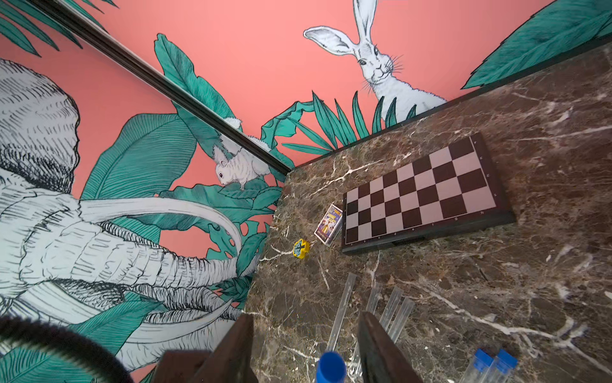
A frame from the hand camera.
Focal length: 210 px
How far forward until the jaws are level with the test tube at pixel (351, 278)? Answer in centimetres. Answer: about 26.3 cm
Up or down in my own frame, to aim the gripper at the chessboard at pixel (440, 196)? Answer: down
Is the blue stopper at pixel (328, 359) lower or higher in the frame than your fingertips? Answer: lower
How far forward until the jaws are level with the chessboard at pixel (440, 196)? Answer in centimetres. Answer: about 25.6 cm
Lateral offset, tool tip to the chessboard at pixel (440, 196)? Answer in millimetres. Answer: 225 mm right
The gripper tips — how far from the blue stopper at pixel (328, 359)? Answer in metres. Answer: about 0.017 m
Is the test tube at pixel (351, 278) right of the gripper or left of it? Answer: right
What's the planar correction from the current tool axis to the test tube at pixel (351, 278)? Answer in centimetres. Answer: 9.8 cm right, 24.9 cm down
